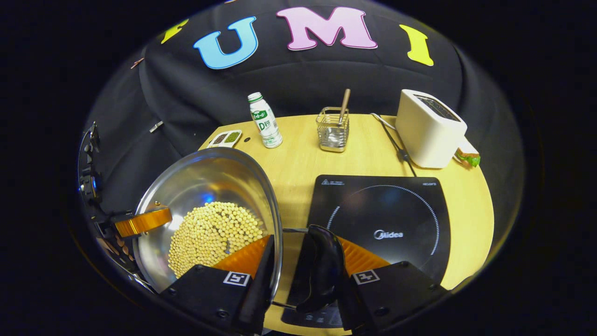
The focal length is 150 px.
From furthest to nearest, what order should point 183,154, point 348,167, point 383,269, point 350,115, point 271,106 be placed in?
point 183,154, point 271,106, point 350,115, point 348,167, point 383,269

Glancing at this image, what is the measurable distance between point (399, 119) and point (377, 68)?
32.0cm

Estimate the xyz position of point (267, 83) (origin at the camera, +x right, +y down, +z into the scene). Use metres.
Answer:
(-0.147, -0.465, 0.565)

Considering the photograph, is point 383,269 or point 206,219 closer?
point 383,269

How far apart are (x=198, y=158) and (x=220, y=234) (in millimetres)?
135

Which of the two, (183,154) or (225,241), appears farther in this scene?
(183,154)

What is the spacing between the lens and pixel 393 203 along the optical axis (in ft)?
0.707

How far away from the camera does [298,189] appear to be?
34.6 centimetres

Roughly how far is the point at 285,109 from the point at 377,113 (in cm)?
46.2

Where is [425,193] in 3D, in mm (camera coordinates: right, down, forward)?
(244, 47, 207)

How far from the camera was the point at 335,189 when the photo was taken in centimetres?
26.4

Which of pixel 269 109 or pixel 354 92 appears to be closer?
pixel 269 109

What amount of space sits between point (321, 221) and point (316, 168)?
18.0 centimetres

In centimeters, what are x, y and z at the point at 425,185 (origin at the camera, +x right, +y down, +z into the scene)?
(25.3, 3.0, 21.7)

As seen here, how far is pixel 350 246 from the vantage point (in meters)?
0.105

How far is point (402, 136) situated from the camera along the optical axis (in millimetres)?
358

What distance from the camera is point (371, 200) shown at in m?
0.231

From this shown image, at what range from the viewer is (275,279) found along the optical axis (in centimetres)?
7.3

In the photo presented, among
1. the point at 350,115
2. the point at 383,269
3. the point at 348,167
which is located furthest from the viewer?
the point at 350,115

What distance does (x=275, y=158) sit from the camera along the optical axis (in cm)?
43.6

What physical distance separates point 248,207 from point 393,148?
0.409 m

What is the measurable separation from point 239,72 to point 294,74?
267 millimetres

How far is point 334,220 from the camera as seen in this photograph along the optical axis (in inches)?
8.84
